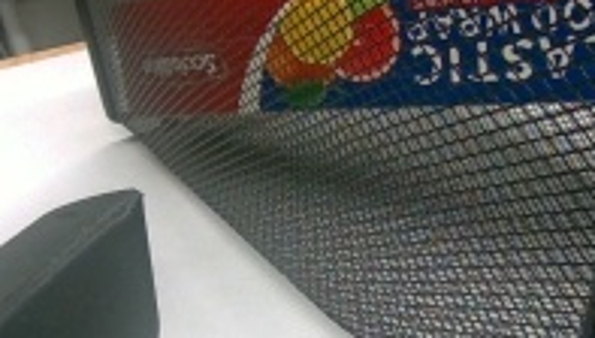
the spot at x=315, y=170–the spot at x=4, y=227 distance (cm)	17
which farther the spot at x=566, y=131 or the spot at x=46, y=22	spot at x=46, y=22
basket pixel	x=481, y=242
